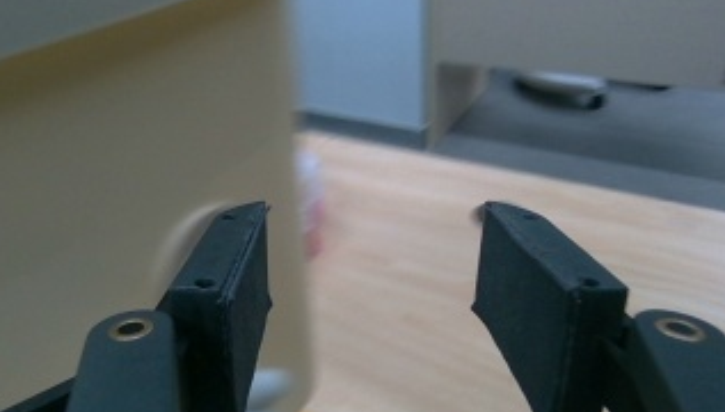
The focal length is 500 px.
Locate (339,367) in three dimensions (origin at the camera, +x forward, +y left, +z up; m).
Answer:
(0.347, 0.016, -0.113)

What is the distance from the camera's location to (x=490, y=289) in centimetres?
9.9

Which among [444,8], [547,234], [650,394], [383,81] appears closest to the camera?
[650,394]

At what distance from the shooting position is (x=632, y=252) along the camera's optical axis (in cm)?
42.4

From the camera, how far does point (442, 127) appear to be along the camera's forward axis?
1789 millimetres

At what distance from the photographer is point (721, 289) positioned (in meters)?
0.39

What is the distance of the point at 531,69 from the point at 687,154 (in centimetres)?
59.3

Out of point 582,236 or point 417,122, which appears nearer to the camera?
point 582,236

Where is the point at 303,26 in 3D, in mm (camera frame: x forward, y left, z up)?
(1735, 210, 631)

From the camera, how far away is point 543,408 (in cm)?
8.1

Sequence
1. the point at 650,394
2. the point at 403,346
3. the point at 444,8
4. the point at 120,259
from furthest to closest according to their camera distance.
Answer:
the point at 444,8 > the point at 403,346 > the point at 120,259 > the point at 650,394

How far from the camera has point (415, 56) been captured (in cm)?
159.7

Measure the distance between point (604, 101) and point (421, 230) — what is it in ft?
5.71

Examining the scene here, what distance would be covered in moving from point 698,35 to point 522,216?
4.644 ft

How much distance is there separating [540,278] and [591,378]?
0.02m

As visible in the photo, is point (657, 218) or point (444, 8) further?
point (444, 8)

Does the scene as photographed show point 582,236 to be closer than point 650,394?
No

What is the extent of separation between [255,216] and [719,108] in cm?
217.5

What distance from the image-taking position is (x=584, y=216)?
468 millimetres

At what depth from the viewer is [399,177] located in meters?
0.55

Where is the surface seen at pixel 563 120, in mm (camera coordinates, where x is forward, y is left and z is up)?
(1847, -728, 311)

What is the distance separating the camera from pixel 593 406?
0.255ft

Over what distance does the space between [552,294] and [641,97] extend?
216.4 centimetres
